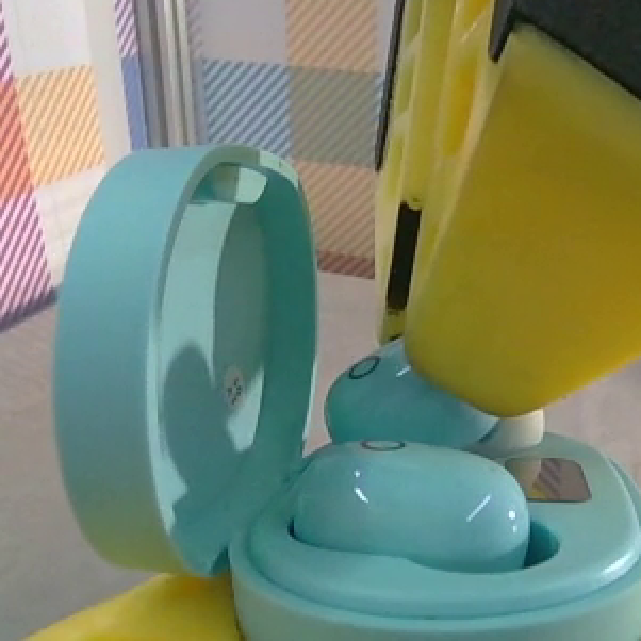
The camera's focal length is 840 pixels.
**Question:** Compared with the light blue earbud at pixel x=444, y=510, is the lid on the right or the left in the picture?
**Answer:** left

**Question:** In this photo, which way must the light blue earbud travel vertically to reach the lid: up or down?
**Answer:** up

